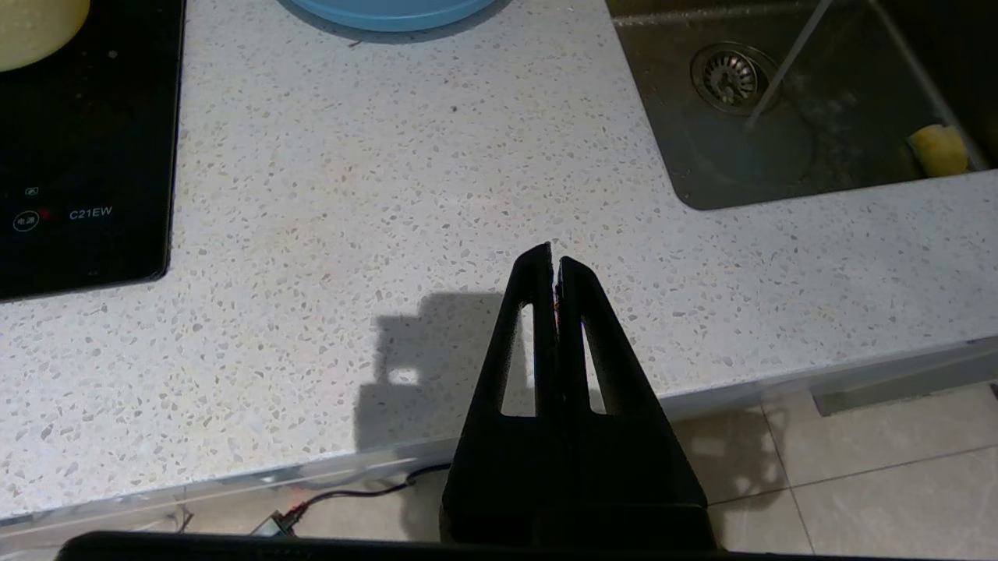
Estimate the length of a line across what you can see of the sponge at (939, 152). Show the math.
Physical span ~ 5.5 cm
Edges: (920, 163), (962, 140)
Span in the image = sqrt((962 - 920)**2 + (163 - 140)**2) = 48 px
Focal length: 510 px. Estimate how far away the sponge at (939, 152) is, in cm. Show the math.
Depth = focal length * physical span / span in the image = 510 * 5.5 / 48 = 58.4 cm
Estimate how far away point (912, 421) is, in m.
1.093
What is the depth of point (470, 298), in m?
0.259
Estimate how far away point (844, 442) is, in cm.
106.5
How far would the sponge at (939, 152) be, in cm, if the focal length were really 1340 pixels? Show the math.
Depth = focal length * physical span / span in the image = 1340 * 5.5 / 48 = 153.5 cm
